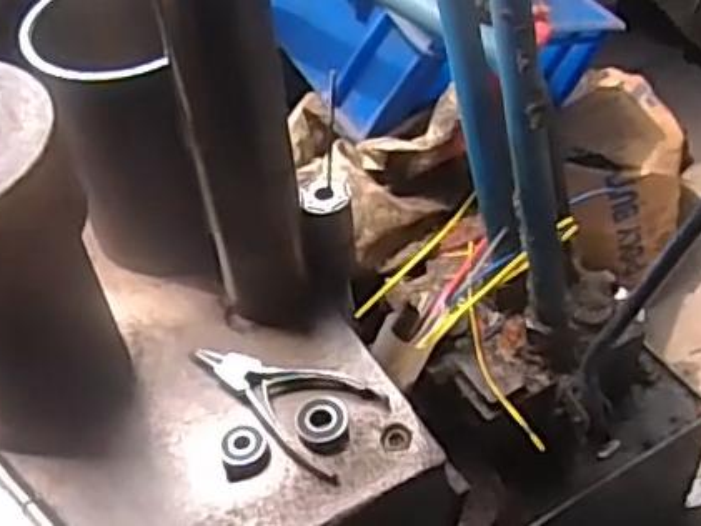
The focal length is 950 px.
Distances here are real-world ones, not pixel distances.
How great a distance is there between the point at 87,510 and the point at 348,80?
47.6 cm

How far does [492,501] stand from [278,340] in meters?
0.230

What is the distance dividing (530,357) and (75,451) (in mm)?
350

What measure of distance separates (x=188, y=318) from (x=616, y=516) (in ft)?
1.620

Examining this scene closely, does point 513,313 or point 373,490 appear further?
point 513,313

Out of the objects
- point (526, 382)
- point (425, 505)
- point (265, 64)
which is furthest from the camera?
point (425, 505)

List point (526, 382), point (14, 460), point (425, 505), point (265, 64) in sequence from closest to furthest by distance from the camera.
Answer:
1. point (265, 64)
2. point (14, 460)
3. point (526, 382)
4. point (425, 505)

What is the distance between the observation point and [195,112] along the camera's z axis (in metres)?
0.561

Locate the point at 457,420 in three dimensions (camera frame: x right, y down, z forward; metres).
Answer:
(0.087, 0.128, 0.768)

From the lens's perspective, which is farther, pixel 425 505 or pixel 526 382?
pixel 425 505

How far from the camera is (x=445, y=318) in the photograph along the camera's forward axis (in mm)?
751

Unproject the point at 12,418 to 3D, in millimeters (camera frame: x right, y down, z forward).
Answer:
(-216, 99, 608)

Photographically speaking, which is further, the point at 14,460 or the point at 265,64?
the point at 14,460

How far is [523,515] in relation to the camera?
0.761 metres

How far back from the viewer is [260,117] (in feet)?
1.847

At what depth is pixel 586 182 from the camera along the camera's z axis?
3.780 feet

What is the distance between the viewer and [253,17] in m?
0.518

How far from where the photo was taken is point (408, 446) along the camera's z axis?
608mm

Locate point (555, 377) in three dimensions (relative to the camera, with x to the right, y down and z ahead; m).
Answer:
(0.160, 0.089, 0.740)

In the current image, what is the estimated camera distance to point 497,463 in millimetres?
760

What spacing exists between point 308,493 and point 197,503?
70 mm

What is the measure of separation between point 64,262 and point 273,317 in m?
0.176

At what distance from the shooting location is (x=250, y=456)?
1.974 feet
